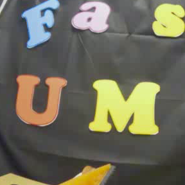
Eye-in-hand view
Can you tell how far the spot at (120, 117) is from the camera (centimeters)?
Maybe 105.1 cm.
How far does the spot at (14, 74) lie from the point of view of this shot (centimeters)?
About 133.4 cm from the camera.
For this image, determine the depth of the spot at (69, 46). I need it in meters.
It's about 1.255 m away.
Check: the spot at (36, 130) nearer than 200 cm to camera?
Yes
